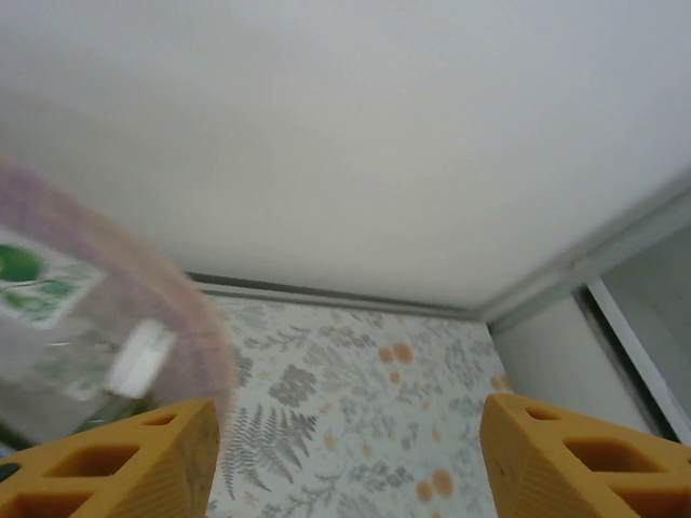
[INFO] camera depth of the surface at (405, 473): 23.1in
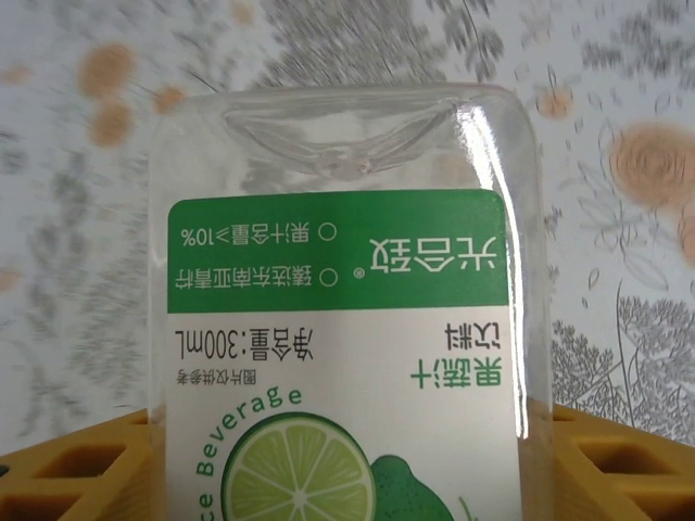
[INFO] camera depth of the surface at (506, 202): 2.6in
